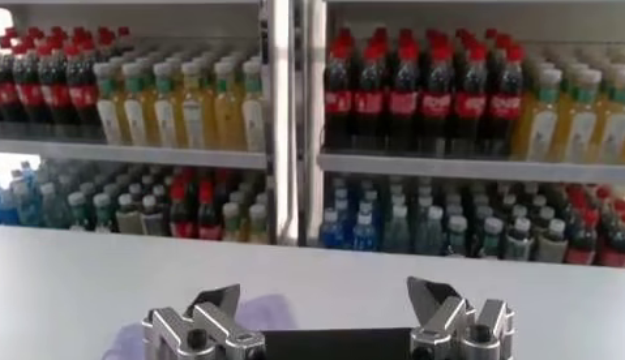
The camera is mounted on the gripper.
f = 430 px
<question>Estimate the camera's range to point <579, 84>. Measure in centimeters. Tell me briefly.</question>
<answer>The camera is 86.4 cm from point <579, 84>.</answer>
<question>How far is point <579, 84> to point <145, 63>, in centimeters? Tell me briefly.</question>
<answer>Estimated: 95.4 cm.</answer>
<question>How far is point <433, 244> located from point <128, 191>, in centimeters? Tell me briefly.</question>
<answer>It comes to 84.3 cm.</answer>
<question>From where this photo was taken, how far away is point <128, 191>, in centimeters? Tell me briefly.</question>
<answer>It's 122.4 cm away.</answer>
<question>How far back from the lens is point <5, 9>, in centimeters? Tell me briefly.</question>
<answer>134.9 cm.</answer>
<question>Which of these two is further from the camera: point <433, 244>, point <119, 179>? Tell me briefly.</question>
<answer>Point <119, 179> lies farther out.</answer>
